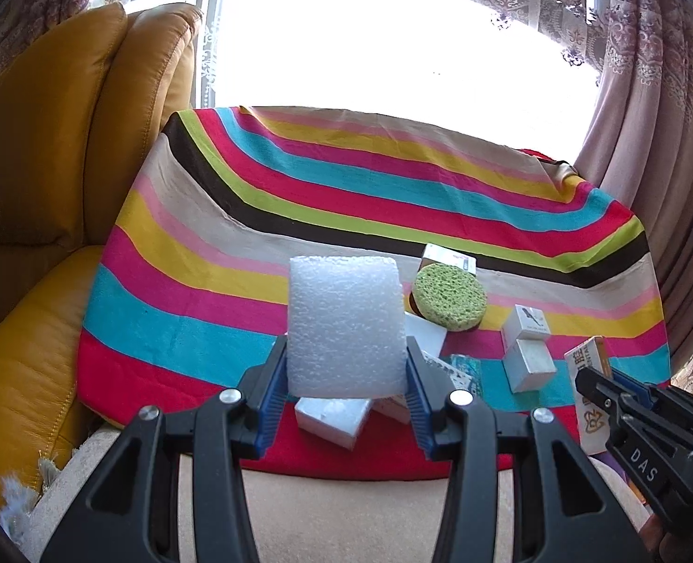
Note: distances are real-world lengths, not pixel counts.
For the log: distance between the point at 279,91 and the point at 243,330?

22.3 inches or so.

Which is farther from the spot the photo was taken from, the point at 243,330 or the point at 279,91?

The point at 279,91 sits farther back.

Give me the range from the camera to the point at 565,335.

That's 11.7 inches.

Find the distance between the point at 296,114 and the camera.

Roughly 20.7 inches from the viewpoint.

